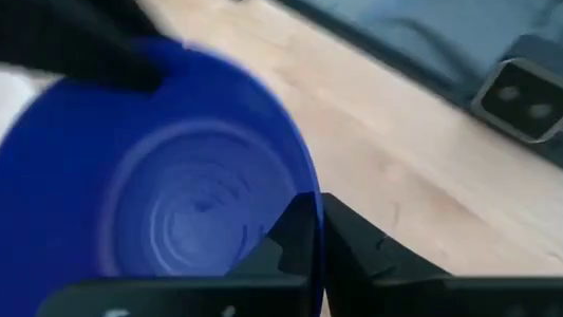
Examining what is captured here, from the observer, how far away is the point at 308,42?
0.267 metres

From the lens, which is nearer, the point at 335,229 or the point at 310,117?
the point at 335,229

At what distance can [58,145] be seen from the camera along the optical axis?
0.133 m

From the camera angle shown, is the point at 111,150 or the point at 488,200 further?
the point at 488,200

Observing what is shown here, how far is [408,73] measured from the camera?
24.1 centimetres

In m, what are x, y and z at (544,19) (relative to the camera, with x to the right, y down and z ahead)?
(0.364, -0.192, 0.460)

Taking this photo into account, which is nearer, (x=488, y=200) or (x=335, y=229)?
(x=335, y=229)

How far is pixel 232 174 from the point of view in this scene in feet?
0.458

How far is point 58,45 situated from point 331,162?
0.155 metres

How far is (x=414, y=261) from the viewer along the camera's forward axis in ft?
0.210

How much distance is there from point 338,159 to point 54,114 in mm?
150

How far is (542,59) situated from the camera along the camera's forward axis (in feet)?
0.556

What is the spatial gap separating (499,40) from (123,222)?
0.529 m

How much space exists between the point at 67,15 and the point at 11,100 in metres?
0.240

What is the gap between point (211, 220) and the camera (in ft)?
0.459

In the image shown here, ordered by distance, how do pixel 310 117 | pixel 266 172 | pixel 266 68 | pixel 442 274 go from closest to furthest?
pixel 442 274 < pixel 266 172 < pixel 310 117 < pixel 266 68

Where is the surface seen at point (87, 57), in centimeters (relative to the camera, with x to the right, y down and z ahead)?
(-5.7, -3.0, 10.0)

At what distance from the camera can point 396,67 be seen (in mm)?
245

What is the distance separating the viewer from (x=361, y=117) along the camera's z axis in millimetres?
228

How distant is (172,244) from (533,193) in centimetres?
19.5

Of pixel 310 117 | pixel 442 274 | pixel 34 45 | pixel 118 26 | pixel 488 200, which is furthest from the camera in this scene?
pixel 310 117

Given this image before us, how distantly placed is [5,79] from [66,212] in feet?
0.729

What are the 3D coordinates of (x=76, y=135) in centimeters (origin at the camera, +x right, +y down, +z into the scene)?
(-8.1, -0.9, 13.5)
